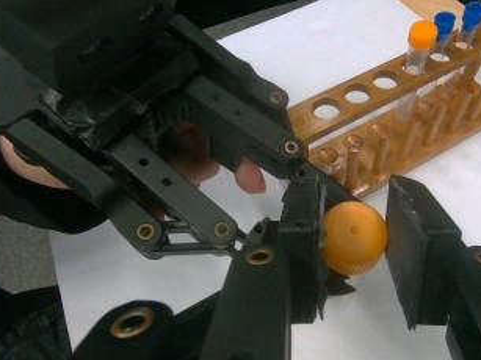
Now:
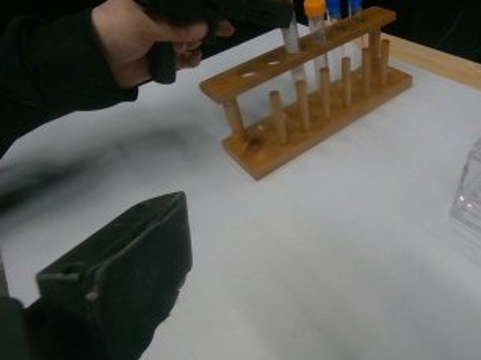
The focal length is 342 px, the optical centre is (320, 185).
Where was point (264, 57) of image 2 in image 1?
[347, 86]
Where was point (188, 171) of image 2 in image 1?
[243, 192]
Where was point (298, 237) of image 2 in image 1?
[356, 310]
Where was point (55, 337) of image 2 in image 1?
on the gripper
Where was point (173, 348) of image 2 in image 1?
out of view
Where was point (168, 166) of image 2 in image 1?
[221, 181]
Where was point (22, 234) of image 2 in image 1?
[75, 239]
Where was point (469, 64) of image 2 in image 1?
out of view
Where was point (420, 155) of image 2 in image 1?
out of view
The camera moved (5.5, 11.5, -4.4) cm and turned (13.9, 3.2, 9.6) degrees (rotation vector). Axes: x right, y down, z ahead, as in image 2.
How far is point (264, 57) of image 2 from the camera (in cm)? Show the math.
Match in image 1: (347, 86)
Lens distortion: small
Without the rotation = (347, 86) rotated by (-13.9, -3.2, -9.6) degrees = (318, 170)
Disparity in y = 170 − 57 = 113 px
Pixels from centre = 170 − 185 = -15 px
Depth = (focal length × move down − pixels from centre × move ahead) ÷ disparity = (342 × 11.5 − (-15) × (-4.4)) ÷ 113 = (3933 − 66) ÷ 113 = 3867 ÷ 113 = 34.2 cm
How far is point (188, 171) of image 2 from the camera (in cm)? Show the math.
Match in image 1: (243, 192)
Lens distortion: small
Without the rotation = (243, 192) rotated by (-13.9, -3.2, -9.6) degrees = (229, 293)
Disparity in y = 293 − 171 = 122 px
Pixels from centre = 293 − 185 = 108 px
Depth = (focal length × move down − pixels from centre × move ahead) ÷ disparity = (342 × 11.5 − 108 × (-4.4)) ÷ 122 = (3933 − (-475.2)) ÷ 122 = 4408.2 ÷ 122 = 36.1 cm
